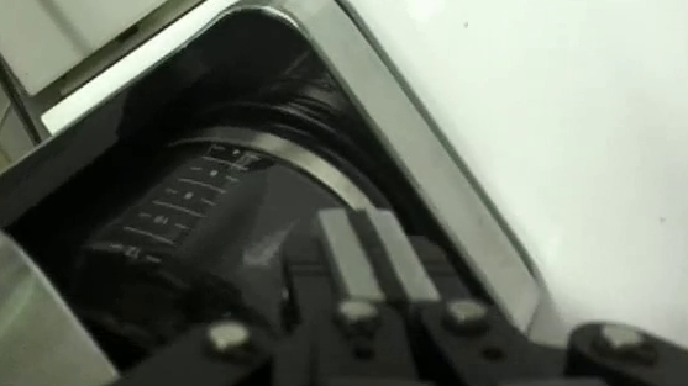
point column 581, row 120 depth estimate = 40cm.
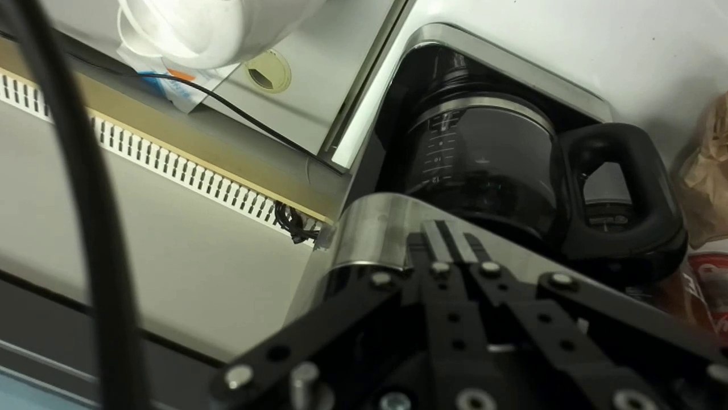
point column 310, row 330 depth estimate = 10cm.
